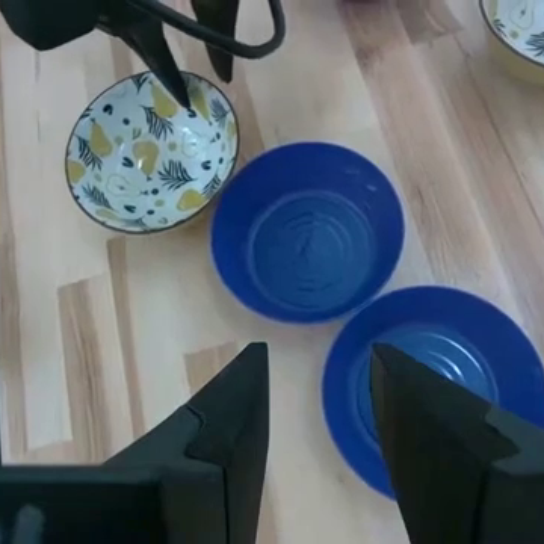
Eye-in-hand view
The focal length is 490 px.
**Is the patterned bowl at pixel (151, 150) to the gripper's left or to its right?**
Left.

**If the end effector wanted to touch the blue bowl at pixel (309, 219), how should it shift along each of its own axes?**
0.6 inches to the right, 1.2 inches down and 9.5 inches forward.

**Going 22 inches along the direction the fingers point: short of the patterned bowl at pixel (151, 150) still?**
Nope.

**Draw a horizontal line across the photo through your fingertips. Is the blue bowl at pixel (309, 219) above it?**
Yep.

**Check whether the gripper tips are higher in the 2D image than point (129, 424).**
Yep.

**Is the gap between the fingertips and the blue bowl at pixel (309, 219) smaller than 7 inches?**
Nope.

